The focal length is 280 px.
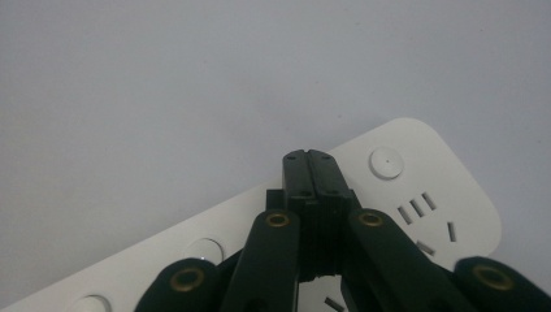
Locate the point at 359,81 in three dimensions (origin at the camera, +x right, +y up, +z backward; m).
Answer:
(0.054, 0.047, -0.180)

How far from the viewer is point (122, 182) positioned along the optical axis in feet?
0.481

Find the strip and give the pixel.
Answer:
(421, 215)

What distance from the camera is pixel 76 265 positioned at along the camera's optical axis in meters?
0.130

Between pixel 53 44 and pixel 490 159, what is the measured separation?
0.277m

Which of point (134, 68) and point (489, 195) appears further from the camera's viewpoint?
point (134, 68)

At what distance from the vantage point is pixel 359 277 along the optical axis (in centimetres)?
6.4

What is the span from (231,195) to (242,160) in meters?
0.020

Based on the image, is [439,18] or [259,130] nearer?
[259,130]

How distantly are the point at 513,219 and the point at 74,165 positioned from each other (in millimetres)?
235

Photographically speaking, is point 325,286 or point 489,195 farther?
point 489,195

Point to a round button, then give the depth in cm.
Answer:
[386, 163], 12.3 cm

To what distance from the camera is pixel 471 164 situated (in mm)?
161

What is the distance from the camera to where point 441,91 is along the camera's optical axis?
18.0cm

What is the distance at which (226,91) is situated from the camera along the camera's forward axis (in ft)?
0.563

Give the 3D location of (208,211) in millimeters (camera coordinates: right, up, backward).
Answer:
(-27, -22, -113)

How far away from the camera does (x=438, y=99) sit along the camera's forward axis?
6.98 inches

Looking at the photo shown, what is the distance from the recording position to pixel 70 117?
16.0 centimetres

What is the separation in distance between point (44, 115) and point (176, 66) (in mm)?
78
